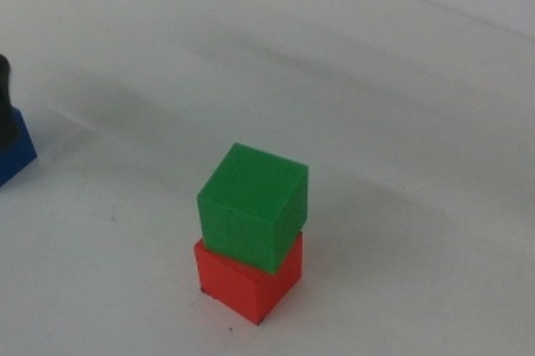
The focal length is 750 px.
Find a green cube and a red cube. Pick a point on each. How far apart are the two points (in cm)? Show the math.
Green cube: at (253, 197), depth ≈ 42.8 cm
Red cube: at (248, 288), depth ≈ 47.0 cm
Gap in the image plane ≈ 5.5 cm
Depth gap = 47.0 - 42.8 = 4.2 cm
Straight-line distance = √(gap in the image plane² + depth gap²) = √(5.5² + 4.2²) = 6.9 cm
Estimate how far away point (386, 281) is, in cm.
50.7
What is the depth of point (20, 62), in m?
0.67
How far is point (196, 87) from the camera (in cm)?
63.3
